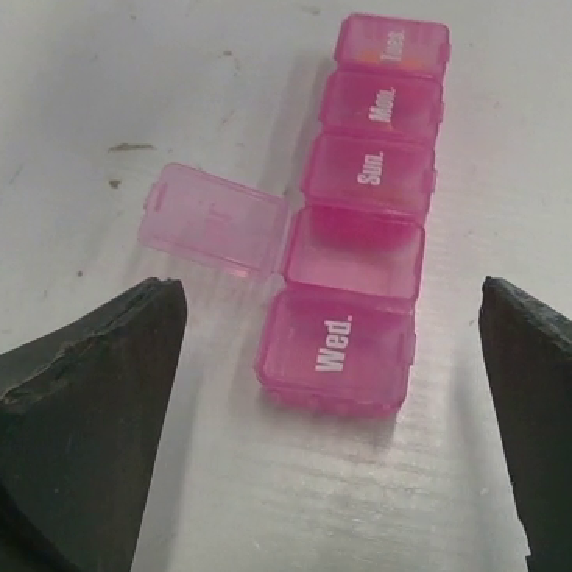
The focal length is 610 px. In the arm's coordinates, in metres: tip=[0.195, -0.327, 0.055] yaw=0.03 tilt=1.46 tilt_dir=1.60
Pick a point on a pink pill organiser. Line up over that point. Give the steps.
Pink pill organiser: pixel (335, 353)
Going straight down, the gripper lands at: (329, 317)
Gap right in the image: about 0.002 m
Gap up in the image: about -0.010 m
Image right, in the arm's axes = (cos(yaw), sin(yaw)) = (cos(0.03), sin(0.03)) = (1.000, 0.030)
Image up, in the arm's axes = (-sin(yaw), cos(yaw)) = (-0.030, 1.000)
Move = gap right * image right + gap up * image up = 0.002 * (1.000, 0.030) + (-0.010) * (-0.030, 1.000) = (0.002, -0.010) m
New position = tip + move = (0.195, -0.327) + (0.002, -0.010) = (0.197, -0.337) m
Distance to move = sqrt(0.002^2 + (-0.010)^2) = 0.010 m
Lined up before moving (within 0.02 m)? 0.010 < 0.02, so yes
